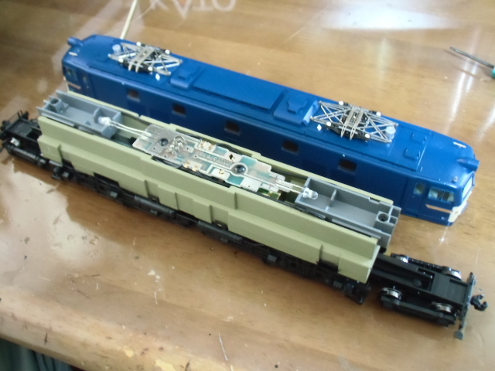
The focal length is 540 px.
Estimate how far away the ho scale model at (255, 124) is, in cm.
28.9
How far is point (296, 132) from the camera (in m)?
0.27
